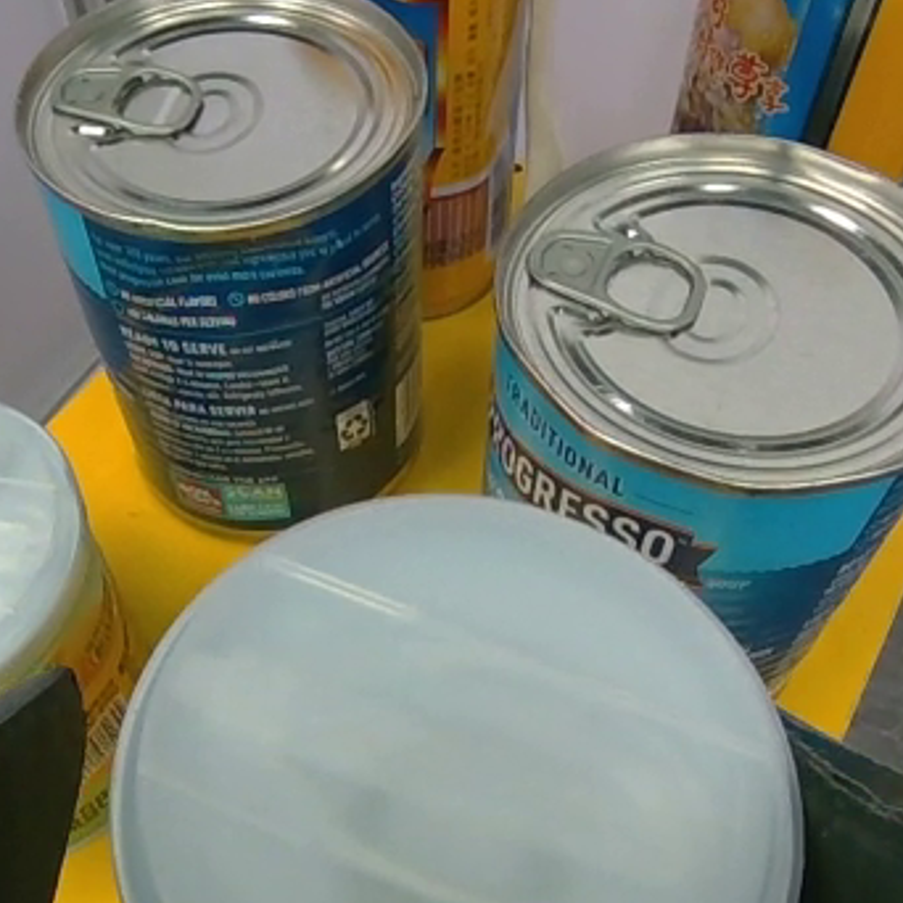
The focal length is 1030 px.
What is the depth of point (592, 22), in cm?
52.5
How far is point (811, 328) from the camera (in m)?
0.18
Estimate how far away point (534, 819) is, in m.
0.10
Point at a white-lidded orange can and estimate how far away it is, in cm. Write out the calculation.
Location: (452, 835)
Edges: (114, 829), (801, 829)
Size in the image = 801 − 114 = 687 px
True size ≈ 6.6 cm
Distance = focal length × true size / size in the image = 1030 × 6.6 / 687 = 9.9 cm
